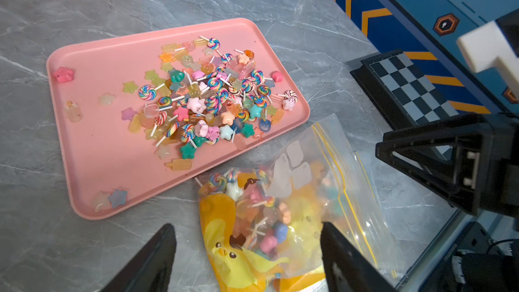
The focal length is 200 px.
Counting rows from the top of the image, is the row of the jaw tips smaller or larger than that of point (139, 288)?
Smaller.
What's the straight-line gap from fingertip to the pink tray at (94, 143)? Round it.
Around 0.28 m.
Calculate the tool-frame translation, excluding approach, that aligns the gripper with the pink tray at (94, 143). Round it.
0.21 m left, 0.06 m down.
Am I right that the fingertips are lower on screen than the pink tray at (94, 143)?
Yes.
